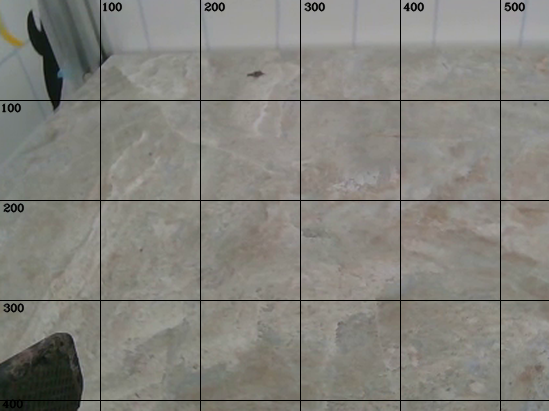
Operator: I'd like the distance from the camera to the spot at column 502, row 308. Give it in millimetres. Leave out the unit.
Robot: 220
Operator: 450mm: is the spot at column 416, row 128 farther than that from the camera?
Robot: No
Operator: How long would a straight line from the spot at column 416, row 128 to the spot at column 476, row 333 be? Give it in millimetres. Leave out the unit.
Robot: 162
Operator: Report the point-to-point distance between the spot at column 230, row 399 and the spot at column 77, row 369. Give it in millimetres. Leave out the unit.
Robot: 116
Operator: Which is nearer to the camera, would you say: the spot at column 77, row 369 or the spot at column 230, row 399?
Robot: spot at column 77, row 369
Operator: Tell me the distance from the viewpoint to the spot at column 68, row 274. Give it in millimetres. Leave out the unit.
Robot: 271
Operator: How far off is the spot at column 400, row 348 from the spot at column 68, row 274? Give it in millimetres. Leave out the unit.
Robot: 169
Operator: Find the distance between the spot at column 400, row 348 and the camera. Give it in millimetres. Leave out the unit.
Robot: 212
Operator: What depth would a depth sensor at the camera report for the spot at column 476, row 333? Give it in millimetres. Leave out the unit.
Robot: 213
